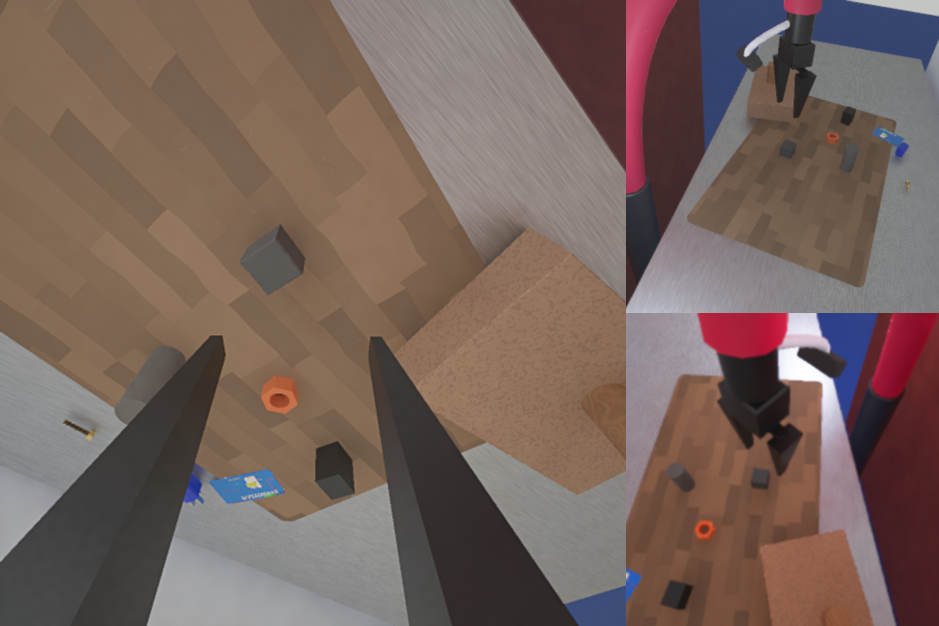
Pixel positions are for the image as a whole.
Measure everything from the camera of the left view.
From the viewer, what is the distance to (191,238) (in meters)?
0.274

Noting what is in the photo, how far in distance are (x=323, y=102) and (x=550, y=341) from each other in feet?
0.752

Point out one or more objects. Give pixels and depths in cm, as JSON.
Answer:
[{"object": "nut", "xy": [280, 400], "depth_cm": 35.5}, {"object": "card", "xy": [247, 487], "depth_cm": 44.7}, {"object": "bolt", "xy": [80, 429], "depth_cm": 39.2}, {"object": "box", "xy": [527, 360], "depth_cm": 26.0}, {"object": "block", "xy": [272, 261], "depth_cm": 24.7}, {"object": "cylinder", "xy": [149, 382], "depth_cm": 29.0}]

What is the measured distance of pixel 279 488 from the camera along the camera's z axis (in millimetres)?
446

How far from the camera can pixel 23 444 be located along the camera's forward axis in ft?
1.377

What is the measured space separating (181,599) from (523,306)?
2.022ft

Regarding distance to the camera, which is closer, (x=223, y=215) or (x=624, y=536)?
(x=223, y=215)

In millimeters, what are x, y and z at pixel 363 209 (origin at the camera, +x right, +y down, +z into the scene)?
(38, -77, 258)

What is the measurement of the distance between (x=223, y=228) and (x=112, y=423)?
28.1cm

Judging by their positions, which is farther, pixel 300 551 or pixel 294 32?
pixel 300 551

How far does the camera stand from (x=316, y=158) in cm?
24.1

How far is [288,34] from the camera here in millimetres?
206

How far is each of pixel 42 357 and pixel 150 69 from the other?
0.946 feet

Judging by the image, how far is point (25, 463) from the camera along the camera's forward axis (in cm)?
44.0

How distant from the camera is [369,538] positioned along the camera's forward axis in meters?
0.510

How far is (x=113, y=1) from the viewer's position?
0.658 feet

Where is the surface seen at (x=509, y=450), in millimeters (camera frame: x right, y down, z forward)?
(178, 125, 314)

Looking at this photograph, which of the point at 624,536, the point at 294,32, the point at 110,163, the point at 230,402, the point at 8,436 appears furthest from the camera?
the point at 624,536
